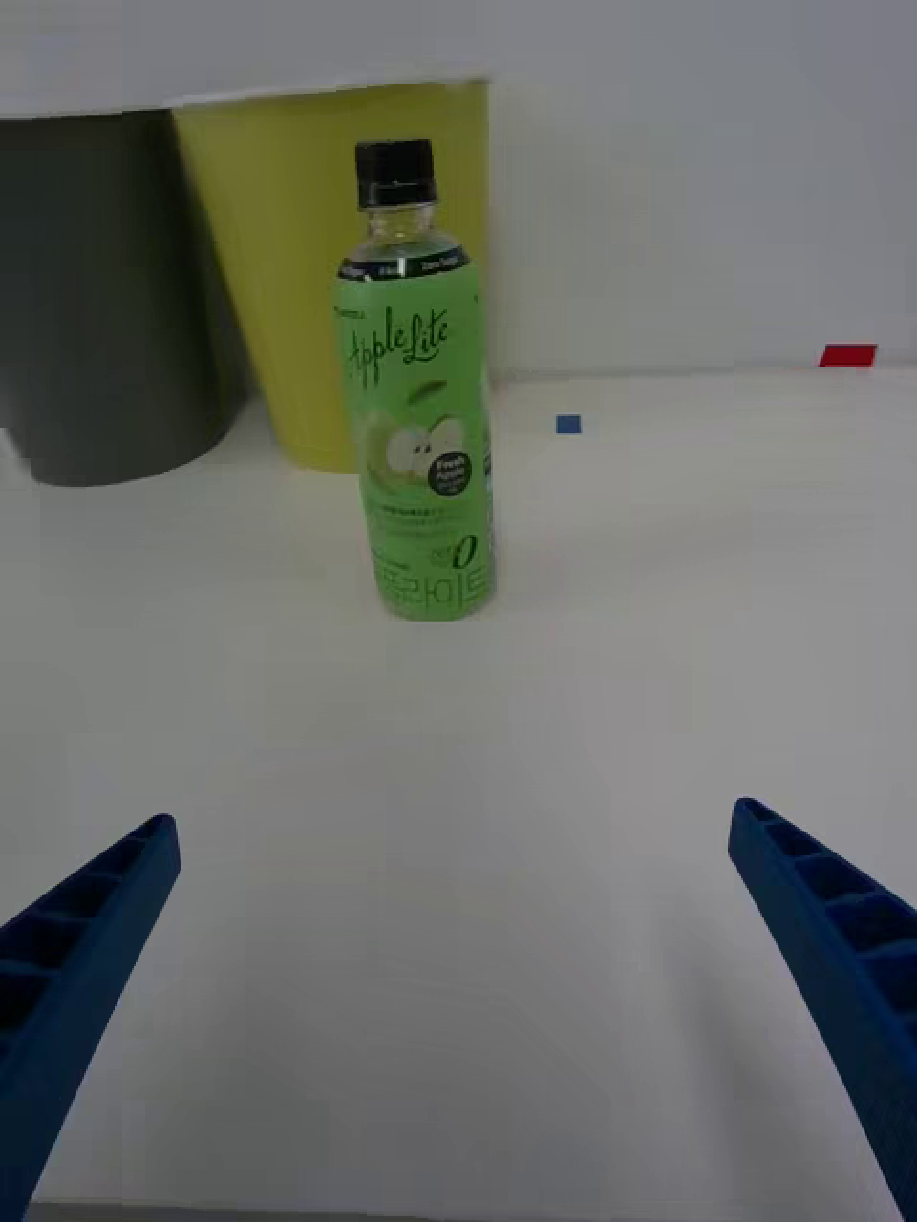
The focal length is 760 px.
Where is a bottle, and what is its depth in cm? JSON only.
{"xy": [409, 316], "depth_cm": 28.9}
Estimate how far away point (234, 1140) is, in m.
0.190
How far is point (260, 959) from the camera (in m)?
0.232
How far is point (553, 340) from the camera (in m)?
0.650
